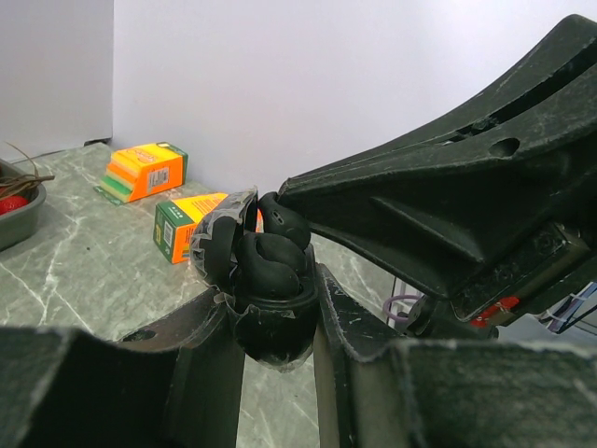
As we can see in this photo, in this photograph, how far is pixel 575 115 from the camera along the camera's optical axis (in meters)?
0.103

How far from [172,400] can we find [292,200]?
0.355 ft

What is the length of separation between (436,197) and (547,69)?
0.054 meters

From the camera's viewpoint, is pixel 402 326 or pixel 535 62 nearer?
pixel 535 62

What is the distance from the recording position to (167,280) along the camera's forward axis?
519 millimetres

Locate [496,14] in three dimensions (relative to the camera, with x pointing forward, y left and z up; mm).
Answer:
(534, -295, 313)

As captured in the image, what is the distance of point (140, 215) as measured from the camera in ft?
2.075

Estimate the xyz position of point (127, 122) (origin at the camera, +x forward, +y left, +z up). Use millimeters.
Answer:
(834, 391, 238)

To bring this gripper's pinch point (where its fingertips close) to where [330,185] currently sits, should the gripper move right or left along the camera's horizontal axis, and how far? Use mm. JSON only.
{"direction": "right", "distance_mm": 18}

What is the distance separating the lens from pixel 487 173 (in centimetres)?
12.2

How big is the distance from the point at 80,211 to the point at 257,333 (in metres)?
0.626

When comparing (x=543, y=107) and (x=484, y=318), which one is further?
(x=484, y=318)

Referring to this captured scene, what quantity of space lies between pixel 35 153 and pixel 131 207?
0.268 metres

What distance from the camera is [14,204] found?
1.602 feet

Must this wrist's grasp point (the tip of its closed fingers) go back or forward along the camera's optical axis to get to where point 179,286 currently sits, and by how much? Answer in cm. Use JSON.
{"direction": "forward", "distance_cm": 36.8}

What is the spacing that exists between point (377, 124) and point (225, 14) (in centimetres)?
34.3

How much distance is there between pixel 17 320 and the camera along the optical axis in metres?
0.405

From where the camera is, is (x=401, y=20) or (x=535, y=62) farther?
(x=401, y=20)

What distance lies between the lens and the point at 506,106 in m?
0.122

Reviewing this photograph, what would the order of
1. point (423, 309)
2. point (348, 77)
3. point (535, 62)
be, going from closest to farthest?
1. point (535, 62)
2. point (423, 309)
3. point (348, 77)

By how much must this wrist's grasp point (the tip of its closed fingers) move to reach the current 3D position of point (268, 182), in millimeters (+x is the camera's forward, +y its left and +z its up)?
(628, 56, 111)

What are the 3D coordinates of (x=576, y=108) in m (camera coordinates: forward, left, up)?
(0.104, -0.081, 0.034)

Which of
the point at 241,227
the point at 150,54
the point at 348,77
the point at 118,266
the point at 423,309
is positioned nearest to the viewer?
the point at 241,227

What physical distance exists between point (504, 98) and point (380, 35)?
54.6 centimetres

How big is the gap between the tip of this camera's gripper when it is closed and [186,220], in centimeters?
41.3

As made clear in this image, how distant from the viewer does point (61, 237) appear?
0.534 m

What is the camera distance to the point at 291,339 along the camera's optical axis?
0.248 feet
